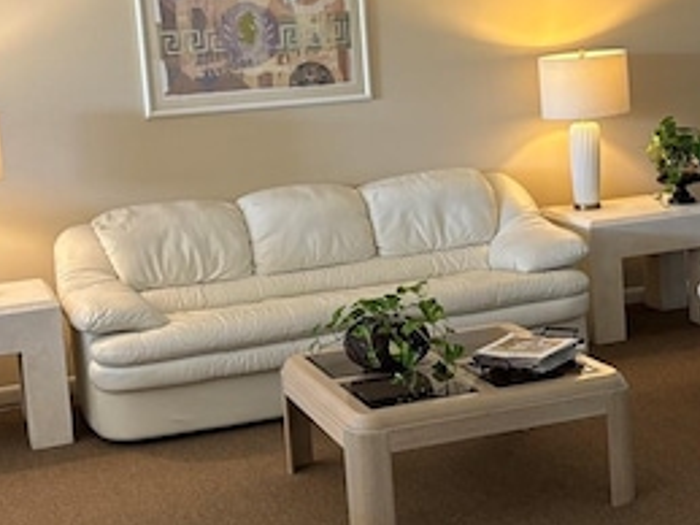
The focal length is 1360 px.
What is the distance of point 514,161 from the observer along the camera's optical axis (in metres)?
6.45

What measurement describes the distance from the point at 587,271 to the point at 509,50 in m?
1.15

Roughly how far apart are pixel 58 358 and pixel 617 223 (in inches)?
98.2

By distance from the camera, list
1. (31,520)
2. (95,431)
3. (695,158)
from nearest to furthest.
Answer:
1. (31,520)
2. (95,431)
3. (695,158)

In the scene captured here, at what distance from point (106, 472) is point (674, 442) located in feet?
6.40

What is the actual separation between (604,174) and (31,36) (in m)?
2.79

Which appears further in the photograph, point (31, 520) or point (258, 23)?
point (258, 23)

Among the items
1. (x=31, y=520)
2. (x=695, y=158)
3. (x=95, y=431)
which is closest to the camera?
(x=31, y=520)

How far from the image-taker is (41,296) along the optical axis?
5.16 m

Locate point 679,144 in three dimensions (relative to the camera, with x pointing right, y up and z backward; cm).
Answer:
(153, 54, -622)

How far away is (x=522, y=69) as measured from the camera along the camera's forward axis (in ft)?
21.0

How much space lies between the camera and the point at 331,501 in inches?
168

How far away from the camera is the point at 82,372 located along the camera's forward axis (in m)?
5.21

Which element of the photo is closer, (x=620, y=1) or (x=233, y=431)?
(x=233, y=431)

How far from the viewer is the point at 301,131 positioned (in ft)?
19.9

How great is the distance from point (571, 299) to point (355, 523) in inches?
78.8

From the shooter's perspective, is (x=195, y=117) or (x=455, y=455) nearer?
(x=455, y=455)

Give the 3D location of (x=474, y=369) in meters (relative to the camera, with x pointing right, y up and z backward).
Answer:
(0.39, -0.33, -4.22)

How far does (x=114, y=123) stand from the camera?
576 cm

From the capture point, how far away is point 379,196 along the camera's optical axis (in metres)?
5.93

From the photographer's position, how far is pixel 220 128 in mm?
5941

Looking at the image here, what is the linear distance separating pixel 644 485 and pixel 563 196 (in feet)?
8.46

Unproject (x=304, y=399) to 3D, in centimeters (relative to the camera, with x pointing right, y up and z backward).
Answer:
(-14, -42, -427)
